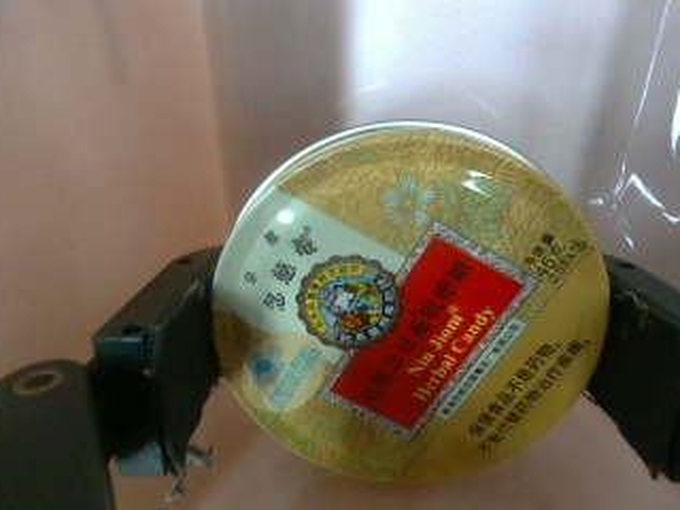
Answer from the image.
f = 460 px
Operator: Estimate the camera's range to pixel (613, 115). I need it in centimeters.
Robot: About 10.6 centimeters.
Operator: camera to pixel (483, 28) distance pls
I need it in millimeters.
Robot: Depth: 103 millimeters.
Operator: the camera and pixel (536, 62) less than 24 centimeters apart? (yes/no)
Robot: Yes
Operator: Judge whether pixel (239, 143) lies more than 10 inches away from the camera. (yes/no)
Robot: No
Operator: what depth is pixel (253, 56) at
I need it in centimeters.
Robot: It's 11.5 centimeters away.
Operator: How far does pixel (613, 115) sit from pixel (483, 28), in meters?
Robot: Best guess: 0.037 meters.
